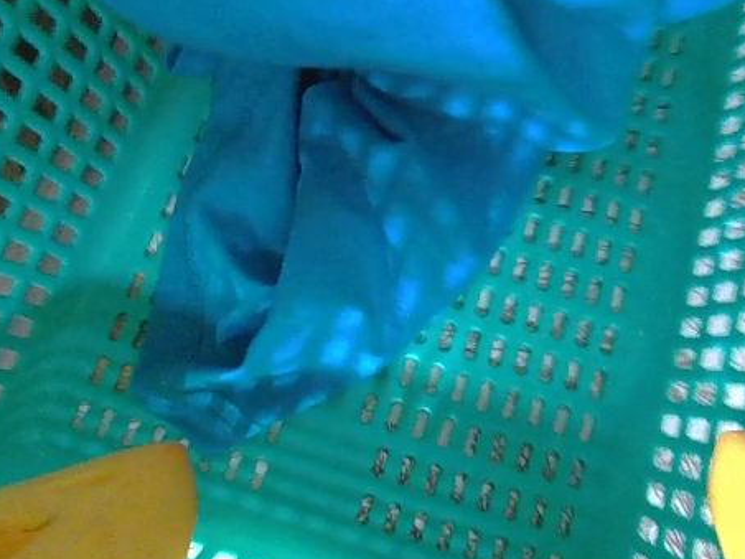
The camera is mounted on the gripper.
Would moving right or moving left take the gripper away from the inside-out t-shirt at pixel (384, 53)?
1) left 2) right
2)
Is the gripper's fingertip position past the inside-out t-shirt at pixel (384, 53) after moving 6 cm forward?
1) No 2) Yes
1)
